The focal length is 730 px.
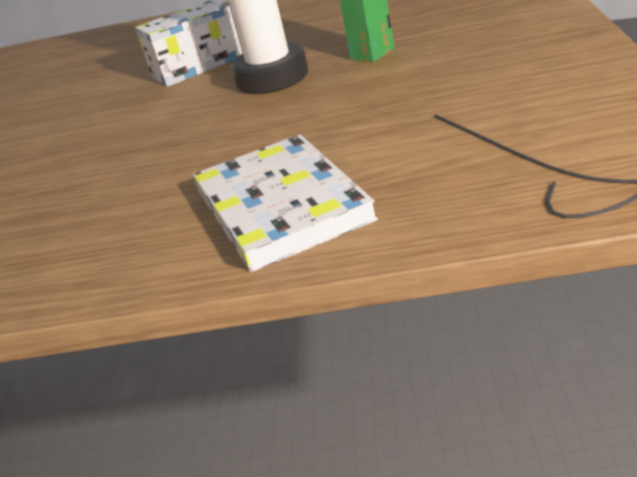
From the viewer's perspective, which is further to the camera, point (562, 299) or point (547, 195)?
point (562, 299)

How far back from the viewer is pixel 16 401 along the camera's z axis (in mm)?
1899

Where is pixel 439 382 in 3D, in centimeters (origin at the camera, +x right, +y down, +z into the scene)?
(27.4, 32.5, 164.7)

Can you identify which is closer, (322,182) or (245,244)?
(245,244)

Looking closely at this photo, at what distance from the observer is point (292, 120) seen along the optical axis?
0.87 metres

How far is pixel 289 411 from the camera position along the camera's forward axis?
1669mm

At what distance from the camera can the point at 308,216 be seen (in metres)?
0.64

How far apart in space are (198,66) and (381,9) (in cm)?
28.7

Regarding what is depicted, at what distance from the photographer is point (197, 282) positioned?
2.061 ft

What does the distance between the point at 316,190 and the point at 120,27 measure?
893 millimetres

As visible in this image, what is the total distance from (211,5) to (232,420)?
38.25 inches

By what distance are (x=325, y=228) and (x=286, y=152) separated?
150 mm

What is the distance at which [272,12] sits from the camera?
93.2 centimetres

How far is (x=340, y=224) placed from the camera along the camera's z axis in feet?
2.10

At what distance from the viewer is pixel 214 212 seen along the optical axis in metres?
0.70

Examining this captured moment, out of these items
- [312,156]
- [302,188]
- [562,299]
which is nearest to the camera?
[302,188]

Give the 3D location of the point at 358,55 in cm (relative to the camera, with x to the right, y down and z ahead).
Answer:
(5.5, -24.8, 98.7)
